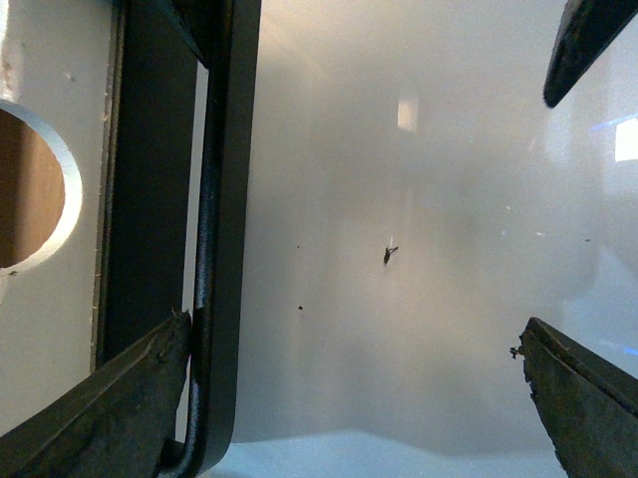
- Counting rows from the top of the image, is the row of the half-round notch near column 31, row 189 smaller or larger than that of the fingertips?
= smaller
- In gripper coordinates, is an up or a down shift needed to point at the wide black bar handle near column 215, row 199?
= up
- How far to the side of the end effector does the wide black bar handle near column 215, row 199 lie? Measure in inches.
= 1.3 left
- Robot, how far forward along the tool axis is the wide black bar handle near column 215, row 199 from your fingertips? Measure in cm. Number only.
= 0.9
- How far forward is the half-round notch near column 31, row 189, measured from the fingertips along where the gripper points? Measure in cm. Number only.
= 11.3
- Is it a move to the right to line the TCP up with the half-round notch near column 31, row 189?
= no
